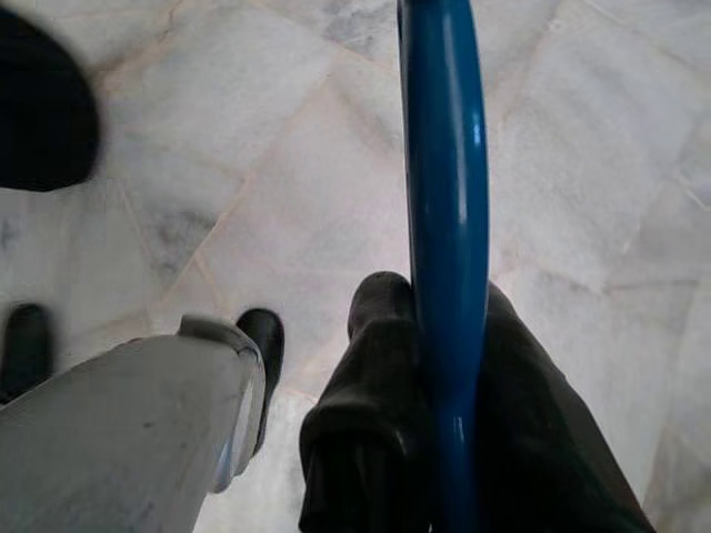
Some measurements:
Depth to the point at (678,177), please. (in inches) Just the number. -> 26.5
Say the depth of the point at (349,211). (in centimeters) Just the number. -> 62.3
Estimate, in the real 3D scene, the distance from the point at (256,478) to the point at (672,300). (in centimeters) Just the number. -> 65.3
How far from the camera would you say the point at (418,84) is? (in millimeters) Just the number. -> 63
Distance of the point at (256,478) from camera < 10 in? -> No.
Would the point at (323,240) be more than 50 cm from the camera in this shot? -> Yes.
